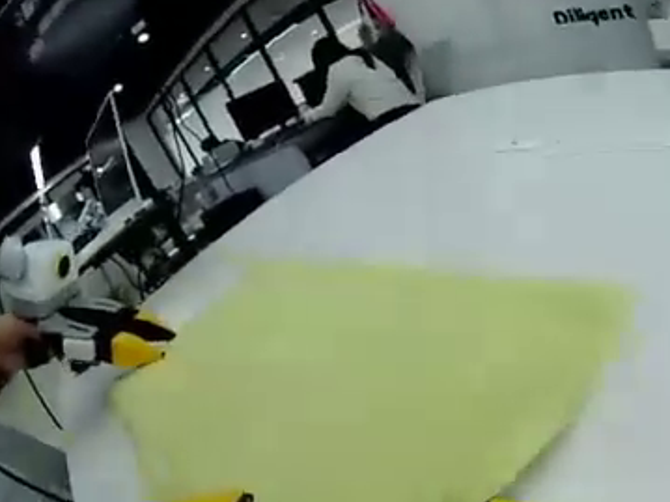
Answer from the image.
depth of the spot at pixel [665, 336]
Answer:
131mm
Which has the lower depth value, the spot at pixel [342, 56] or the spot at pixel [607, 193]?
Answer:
The spot at pixel [607, 193]
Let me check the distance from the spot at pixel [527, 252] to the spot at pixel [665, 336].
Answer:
118mm
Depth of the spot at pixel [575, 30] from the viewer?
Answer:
1823mm
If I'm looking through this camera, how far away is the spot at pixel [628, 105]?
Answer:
444mm
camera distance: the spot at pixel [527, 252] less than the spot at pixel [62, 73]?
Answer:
Yes
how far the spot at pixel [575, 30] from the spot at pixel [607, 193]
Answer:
2410mm
